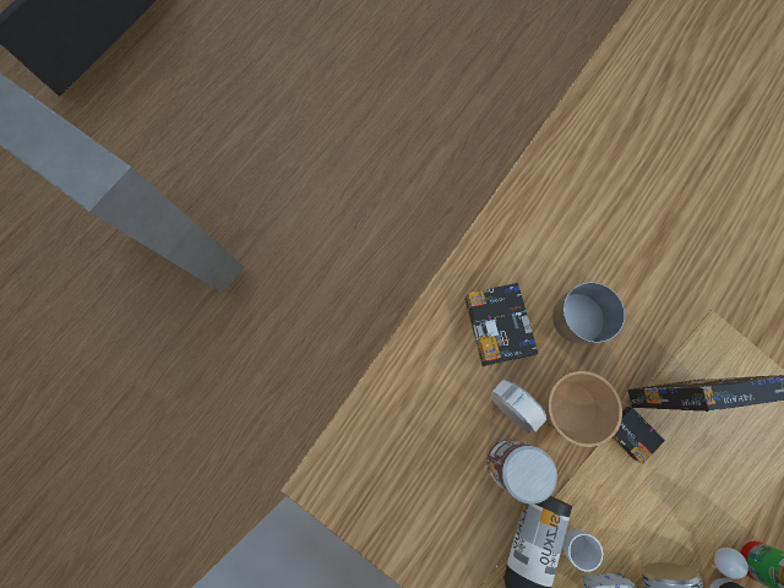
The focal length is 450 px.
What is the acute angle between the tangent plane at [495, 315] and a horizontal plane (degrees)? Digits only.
0
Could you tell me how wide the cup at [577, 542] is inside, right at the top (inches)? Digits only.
1.8
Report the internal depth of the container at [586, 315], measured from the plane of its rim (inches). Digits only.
2.3
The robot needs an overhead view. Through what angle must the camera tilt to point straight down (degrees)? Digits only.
13
